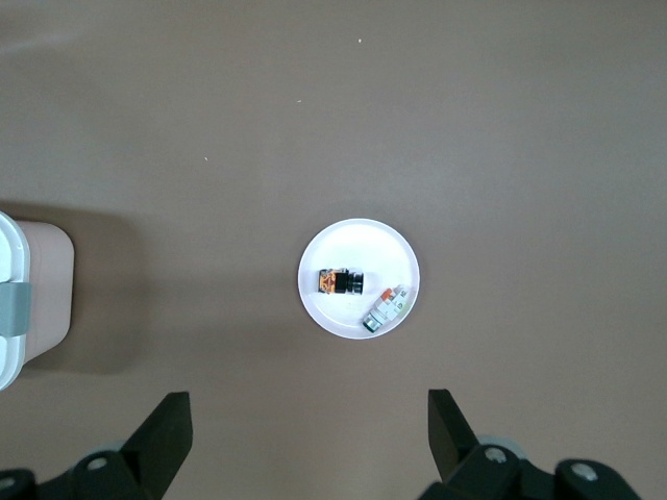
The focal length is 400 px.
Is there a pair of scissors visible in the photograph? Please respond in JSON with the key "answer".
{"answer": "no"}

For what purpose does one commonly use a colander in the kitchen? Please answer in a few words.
Draining water from food

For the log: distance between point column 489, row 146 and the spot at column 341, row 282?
0.308 m

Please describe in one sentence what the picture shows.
Two small bottle-like items rest on a round white dish on a plain greyish-brown surface, with a pale container partly visible at the left and two dark gripper fingers at the bottom.

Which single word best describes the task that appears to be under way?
Sorting

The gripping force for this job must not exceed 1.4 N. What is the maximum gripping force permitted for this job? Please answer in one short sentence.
The maximum permitted gripping force is 1.4 N.

